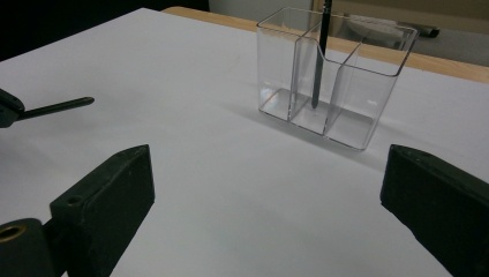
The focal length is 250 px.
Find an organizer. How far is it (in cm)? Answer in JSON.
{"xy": [369, 46], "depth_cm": 23.8}
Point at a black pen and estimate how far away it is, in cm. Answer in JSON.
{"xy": [323, 25], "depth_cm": 24.3}
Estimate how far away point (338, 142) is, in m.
0.258
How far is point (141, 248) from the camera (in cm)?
19.0
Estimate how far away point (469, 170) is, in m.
0.226
